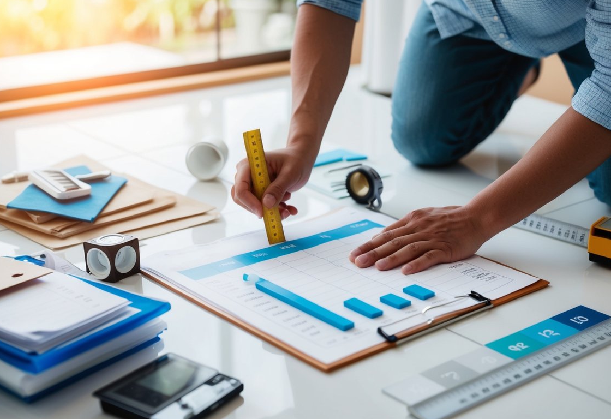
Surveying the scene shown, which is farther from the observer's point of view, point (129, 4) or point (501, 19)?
point (129, 4)

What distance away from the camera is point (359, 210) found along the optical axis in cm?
158

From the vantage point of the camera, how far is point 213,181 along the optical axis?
178 centimetres

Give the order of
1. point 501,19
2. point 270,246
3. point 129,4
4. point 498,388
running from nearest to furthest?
point 498,388 < point 270,246 < point 501,19 < point 129,4

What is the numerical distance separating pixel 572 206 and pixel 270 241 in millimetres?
793

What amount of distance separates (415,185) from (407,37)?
480mm

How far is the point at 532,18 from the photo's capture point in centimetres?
156

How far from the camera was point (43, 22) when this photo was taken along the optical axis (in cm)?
403

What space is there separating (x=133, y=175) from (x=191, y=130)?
50 centimetres

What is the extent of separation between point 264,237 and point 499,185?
455mm

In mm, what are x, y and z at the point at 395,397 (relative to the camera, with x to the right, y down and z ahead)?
(115, 242, 922)

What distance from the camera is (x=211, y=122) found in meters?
2.38

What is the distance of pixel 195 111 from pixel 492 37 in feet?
3.82

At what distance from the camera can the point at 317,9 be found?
1.59m

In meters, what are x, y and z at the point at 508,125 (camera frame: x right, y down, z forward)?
(0.69, -0.28, 2.44)

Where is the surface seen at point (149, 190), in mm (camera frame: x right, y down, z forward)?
(-351, -43, 1610)

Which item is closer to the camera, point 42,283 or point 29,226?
point 42,283

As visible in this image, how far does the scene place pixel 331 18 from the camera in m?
1.58

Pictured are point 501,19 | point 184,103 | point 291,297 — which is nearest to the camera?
point 291,297

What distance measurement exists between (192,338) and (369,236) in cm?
48

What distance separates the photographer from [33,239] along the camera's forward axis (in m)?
1.39

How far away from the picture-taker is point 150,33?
4.54 meters

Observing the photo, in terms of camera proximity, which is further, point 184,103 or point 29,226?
point 184,103
